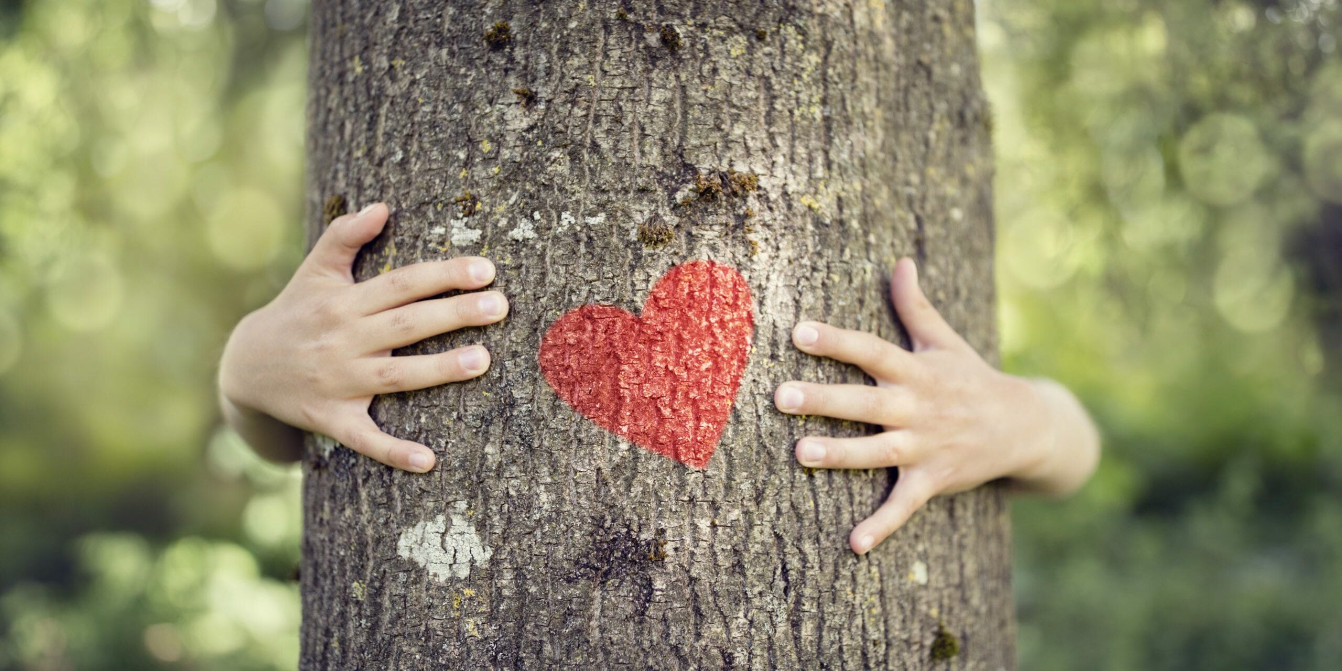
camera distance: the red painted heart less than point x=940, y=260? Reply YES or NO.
YES
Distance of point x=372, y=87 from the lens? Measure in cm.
Approx. 54.0 cm
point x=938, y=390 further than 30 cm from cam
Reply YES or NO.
YES
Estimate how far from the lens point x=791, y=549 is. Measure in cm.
Approx. 49.8 cm
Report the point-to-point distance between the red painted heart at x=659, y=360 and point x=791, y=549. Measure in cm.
Approx. 12.7 cm
